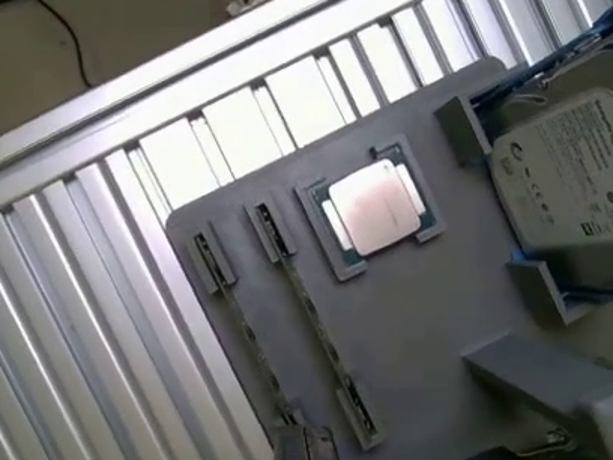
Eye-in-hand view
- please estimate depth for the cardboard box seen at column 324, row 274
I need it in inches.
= cardboard box not visible
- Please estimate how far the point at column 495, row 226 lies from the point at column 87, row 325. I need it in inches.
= 9.3
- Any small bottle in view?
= no
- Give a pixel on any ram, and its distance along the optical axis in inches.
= column 311, row 320, 12.8 inches
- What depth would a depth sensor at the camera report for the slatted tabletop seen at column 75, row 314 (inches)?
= 12.8
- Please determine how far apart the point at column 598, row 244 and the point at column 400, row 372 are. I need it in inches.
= 4.8
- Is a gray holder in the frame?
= yes
